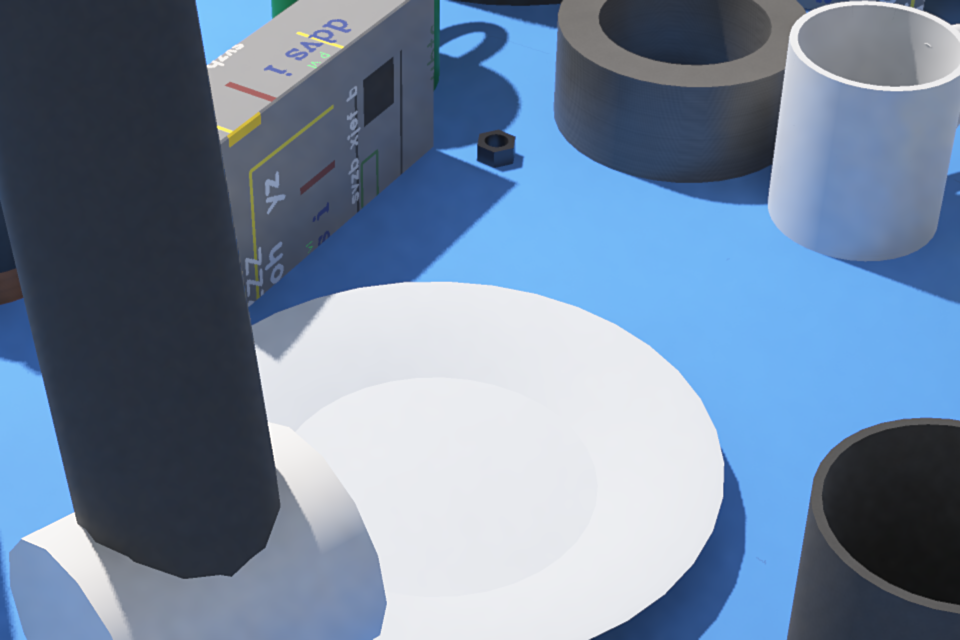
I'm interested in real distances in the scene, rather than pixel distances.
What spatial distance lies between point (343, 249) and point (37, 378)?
139 millimetres

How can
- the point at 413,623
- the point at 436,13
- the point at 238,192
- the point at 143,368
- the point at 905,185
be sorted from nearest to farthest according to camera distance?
1. the point at 143,368
2. the point at 413,623
3. the point at 238,192
4. the point at 905,185
5. the point at 436,13

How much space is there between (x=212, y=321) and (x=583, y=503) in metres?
0.251

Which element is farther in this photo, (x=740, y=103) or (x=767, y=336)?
(x=740, y=103)

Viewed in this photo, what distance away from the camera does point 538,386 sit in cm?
73.2

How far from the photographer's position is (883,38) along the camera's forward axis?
2.698 feet

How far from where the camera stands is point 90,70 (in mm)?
422

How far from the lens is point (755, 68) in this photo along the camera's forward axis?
32.92 inches

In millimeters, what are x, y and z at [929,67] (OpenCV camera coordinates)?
(186, -104, 816)

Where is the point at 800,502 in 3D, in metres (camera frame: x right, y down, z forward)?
(0.113, 0.064, 0.694)

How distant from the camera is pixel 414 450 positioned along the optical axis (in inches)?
27.78

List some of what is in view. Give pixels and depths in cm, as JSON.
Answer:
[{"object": "nut", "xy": [496, 148], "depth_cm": 85.6}, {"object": "plate", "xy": [498, 454], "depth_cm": 70.5}]

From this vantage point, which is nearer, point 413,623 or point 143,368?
point 143,368

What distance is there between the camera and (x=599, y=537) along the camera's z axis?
2.192 feet

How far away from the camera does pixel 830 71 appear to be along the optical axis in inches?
32.72

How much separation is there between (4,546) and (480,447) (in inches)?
6.64

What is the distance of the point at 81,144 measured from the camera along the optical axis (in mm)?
430

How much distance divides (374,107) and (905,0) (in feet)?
0.988
